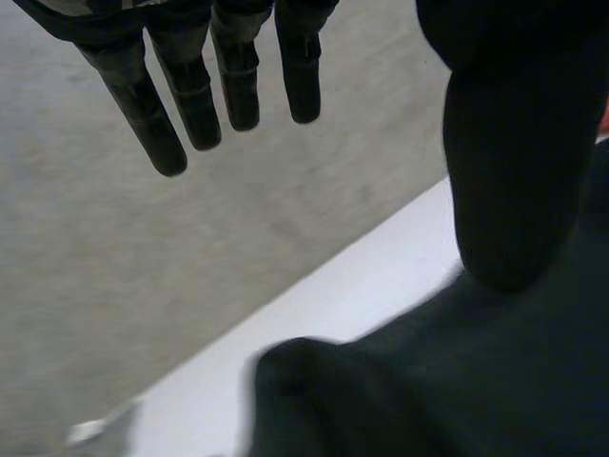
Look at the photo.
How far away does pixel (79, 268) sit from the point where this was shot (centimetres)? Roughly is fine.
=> 60 centimetres
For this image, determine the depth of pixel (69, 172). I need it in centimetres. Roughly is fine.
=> 59 centimetres
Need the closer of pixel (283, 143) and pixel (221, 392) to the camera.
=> Pixel (221, 392)
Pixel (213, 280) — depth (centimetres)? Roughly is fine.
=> 67 centimetres
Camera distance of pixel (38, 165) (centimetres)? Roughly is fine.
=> 57 centimetres
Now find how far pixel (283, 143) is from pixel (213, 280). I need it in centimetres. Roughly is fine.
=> 28 centimetres
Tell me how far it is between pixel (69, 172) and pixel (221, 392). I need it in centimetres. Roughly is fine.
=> 41 centimetres
